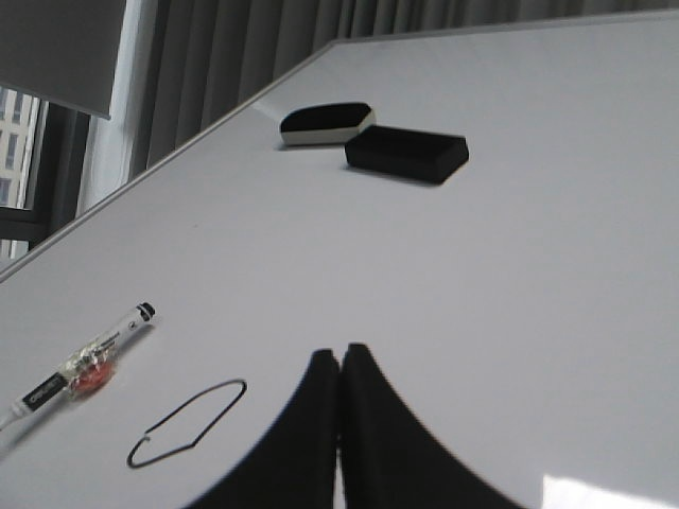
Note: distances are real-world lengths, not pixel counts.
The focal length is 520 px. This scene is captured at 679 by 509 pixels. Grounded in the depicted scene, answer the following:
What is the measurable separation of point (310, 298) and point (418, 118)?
1.027ft

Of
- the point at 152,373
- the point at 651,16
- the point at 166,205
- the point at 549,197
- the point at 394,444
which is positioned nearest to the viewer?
the point at 394,444

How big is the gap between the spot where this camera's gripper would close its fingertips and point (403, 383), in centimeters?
21.7

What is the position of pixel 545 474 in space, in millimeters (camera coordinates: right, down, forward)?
(100, 115, 260)

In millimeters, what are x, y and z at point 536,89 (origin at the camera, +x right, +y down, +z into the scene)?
(223, -178, 605)

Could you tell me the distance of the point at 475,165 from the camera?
507 mm

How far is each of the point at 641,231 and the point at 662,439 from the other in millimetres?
168

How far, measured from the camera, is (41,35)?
4.295ft

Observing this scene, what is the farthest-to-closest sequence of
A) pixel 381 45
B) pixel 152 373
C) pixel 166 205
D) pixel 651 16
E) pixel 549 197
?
pixel 381 45 → pixel 651 16 → pixel 166 205 → pixel 549 197 → pixel 152 373

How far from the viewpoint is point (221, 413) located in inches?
13.47

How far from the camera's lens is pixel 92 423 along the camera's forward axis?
36.5 centimetres

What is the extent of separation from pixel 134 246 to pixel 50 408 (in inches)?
8.00

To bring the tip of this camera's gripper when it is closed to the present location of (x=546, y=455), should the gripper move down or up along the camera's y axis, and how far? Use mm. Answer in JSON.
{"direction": "down", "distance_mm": 76}

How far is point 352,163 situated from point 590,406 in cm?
35.8

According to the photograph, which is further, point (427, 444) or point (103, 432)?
point (103, 432)

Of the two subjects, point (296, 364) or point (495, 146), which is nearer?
point (296, 364)

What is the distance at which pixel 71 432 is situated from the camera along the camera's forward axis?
0.36 m

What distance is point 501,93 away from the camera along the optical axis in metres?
0.62

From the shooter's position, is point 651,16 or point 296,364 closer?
point 296,364

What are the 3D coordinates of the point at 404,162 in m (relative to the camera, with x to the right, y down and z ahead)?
(0.060, -0.080, 0.512)

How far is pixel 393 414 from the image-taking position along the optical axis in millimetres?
84

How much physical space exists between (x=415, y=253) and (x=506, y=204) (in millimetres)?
94

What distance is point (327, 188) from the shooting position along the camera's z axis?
54.8cm

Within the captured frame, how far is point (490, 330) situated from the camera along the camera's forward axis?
0.34 m

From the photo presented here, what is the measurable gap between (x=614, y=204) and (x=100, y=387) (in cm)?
41.8

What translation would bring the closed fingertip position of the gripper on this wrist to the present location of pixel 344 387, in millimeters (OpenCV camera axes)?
(-1, -6, -23)

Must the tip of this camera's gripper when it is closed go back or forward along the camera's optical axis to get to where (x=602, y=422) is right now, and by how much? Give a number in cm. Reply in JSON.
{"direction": "forward", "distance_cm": 15.5}
